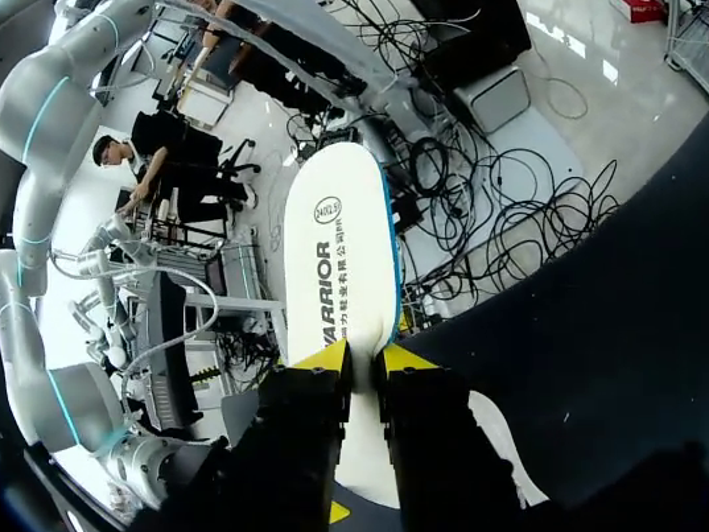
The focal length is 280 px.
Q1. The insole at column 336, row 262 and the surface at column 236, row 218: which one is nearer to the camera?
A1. insole at column 336, row 262

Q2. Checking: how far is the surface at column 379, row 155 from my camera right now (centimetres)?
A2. 89.7

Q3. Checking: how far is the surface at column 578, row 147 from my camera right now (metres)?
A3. 0.681

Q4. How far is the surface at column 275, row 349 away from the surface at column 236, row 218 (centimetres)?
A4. 116.6

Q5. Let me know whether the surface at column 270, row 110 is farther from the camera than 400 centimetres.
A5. nope

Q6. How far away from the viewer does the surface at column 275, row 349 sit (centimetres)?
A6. 160.5

